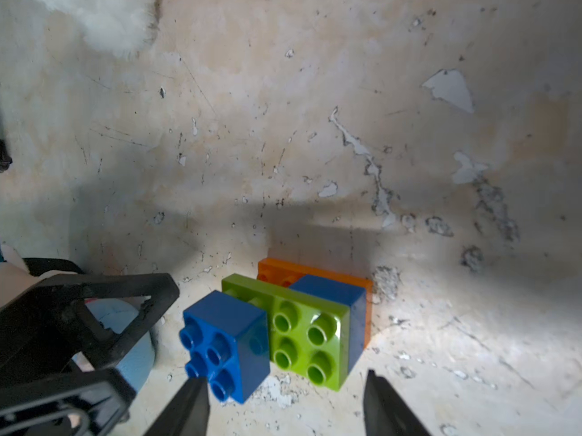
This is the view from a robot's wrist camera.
If you want to line up with the blue brick seen at (225, 332), is it a left or a right move? Left
Project the fingertip-to-blue brick seen at (225, 332) vector onto the approach axis: how long is it? Measure in cm. Around 2.4 centimeters
Does the long lime green studded brick seen at (309, 323) appear on the left or right relative to the tool tip? Right
Am I, at my fingertips, closer than 10 centimeters to the orange brick seen at (282, 272)? Yes or no? Yes
